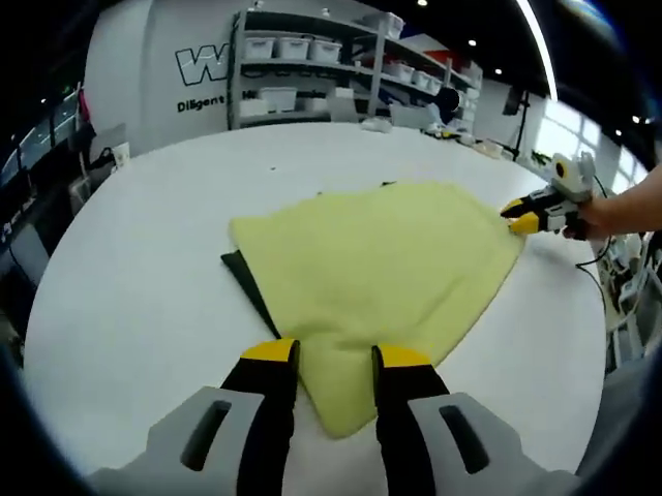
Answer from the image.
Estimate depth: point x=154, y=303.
12.8 cm.
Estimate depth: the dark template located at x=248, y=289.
14.7 cm.
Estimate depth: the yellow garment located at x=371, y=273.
17.2 cm.
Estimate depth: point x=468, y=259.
19.8 cm.
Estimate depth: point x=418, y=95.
294.6 cm.
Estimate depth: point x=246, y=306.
14.2 cm.
